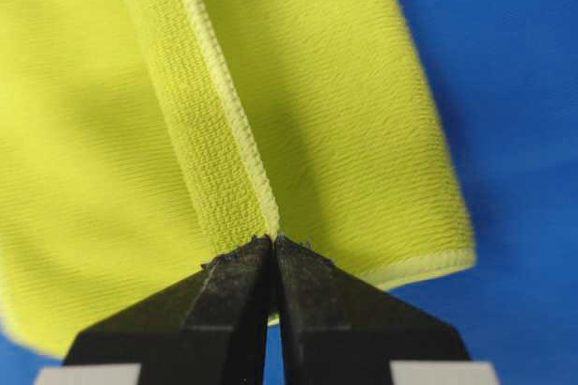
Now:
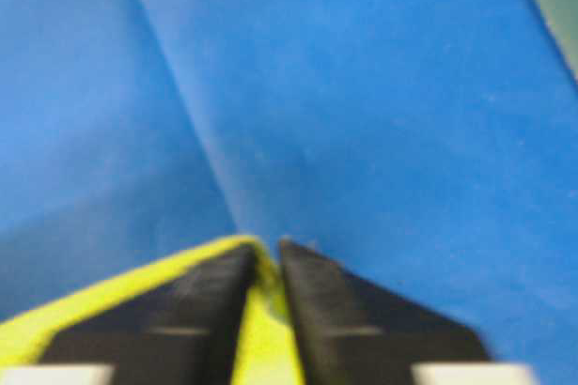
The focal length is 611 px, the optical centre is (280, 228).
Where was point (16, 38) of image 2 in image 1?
out of view
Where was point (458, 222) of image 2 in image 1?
out of view
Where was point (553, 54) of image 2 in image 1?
out of view
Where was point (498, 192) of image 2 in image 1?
out of view
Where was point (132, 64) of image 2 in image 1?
out of view
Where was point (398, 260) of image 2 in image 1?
out of view
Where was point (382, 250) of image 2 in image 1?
out of view
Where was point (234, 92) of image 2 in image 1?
out of view
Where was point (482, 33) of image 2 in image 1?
out of view
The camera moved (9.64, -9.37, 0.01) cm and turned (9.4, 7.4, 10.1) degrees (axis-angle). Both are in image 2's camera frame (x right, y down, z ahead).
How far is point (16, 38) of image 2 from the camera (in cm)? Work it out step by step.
In image 1: out of view, so can't triangulate
Depth by eye ≈ 26.3 cm
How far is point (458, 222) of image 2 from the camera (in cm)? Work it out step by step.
In image 1: out of view, so can't triangulate
Depth by eye ≈ 24.9 cm
